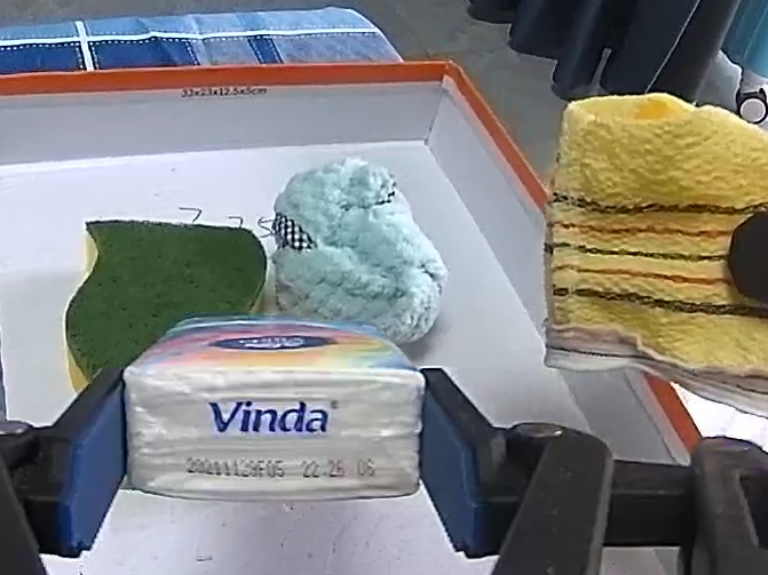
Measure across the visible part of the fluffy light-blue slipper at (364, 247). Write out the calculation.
Actual size ≈ 5.8 cm
Edges: (273, 222), (446, 271)
Size in pixels = √((446 − 273)² + (271 − 222)²) = 180 px
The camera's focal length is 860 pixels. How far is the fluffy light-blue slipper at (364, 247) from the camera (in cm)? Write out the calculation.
Distance from the camera = focal length × actual size ÷ size in pixels = 860 × 5.8 ÷ 180 = 27.7 cm
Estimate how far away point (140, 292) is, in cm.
26.8
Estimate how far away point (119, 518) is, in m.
0.235
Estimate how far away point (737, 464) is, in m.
0.089
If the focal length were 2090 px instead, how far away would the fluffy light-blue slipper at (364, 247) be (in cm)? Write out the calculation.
Distance from the camera = focal length × actual size ÷ size in pixels = 2090 × 5.8 ÷ 180 = 67.3 cm
